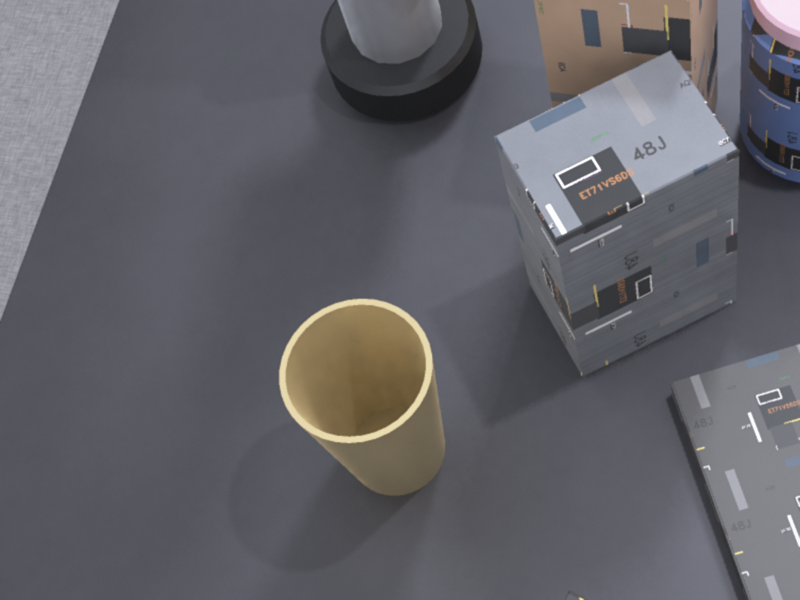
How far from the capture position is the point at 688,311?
0.809 metres

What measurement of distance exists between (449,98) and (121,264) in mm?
216

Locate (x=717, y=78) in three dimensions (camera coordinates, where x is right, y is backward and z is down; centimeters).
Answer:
(17.8, -86.3, -12.4)

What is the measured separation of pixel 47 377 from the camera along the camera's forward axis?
2.893ft

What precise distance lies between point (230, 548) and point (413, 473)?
111 mm

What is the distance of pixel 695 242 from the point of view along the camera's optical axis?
74.5 cm

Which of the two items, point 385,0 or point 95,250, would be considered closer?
point 385,0

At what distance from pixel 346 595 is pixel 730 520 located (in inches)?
7.79

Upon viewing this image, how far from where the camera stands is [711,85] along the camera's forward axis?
83.5cm

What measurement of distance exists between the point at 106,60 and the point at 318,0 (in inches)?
5.50

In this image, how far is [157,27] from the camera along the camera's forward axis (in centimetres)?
98.0

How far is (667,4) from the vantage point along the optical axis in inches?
27.18

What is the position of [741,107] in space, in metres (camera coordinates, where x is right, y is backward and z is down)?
(0.186, -0.840, -0.105)

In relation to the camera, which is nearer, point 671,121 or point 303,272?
point 671,121

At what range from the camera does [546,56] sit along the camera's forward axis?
2.467ft

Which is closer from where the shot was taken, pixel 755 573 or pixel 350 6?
pixel 755 573

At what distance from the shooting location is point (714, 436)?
0.777 m
